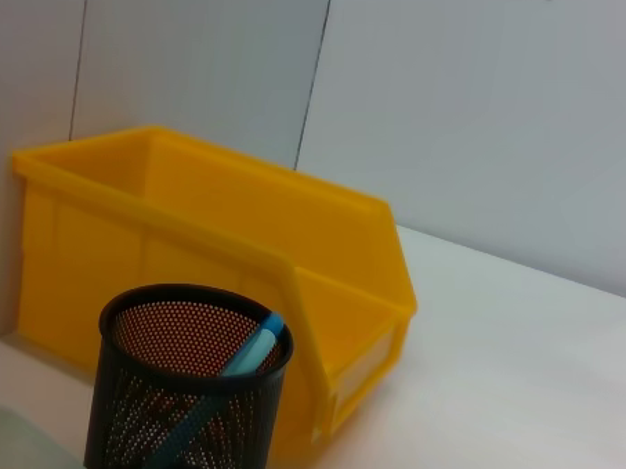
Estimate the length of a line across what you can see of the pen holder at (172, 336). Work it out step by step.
Real size ~ 7.5 cm
Edges: (94, 392), (276, 412)
Size in the image = sqrt((276 - 94)**2 + (412 - 392)**2) = 183 px
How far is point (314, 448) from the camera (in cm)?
47.4
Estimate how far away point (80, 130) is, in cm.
54.1
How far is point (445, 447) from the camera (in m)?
0.500
